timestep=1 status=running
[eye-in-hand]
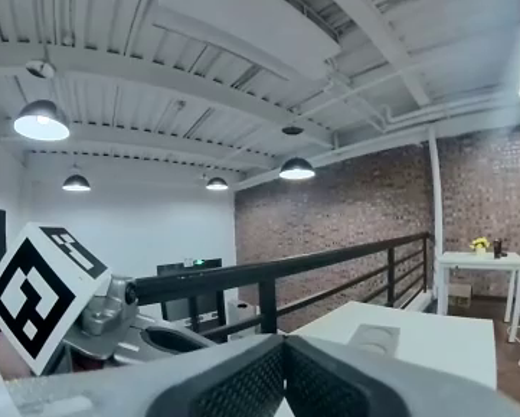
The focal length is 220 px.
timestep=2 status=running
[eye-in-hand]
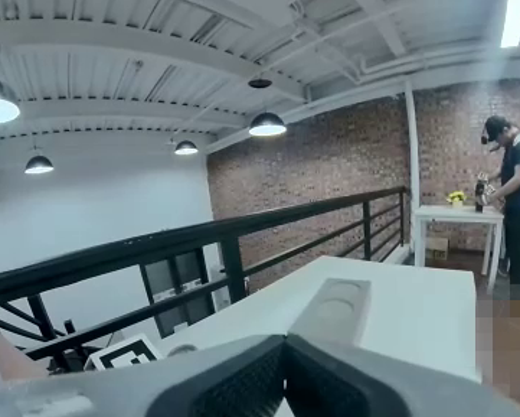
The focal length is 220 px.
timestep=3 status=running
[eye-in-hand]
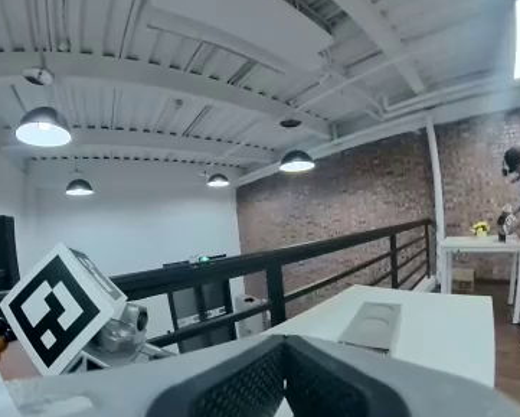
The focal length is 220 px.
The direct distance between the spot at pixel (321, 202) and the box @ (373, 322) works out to 353 centimeters.
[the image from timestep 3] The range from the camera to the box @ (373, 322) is 41 centimeters.
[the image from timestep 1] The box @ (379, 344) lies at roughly 38 centimeters from the camera.
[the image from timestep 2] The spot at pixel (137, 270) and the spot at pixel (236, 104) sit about 387 centimeters from each other.
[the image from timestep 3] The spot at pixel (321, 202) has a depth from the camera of 381 centimeters.
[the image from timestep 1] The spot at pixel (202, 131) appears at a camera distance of 356 centimeters.
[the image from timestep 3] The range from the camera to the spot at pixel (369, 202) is 309 centimeters.
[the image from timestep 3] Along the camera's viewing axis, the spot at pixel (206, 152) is 395 centimeters out.
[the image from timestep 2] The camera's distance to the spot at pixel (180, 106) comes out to 360 centimeters.
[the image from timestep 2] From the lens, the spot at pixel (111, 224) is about 417 centimeters away.
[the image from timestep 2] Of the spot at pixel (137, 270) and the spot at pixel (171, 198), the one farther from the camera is the spot at pixel (171, 198).
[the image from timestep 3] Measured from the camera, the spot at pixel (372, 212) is 305 centimeters away.
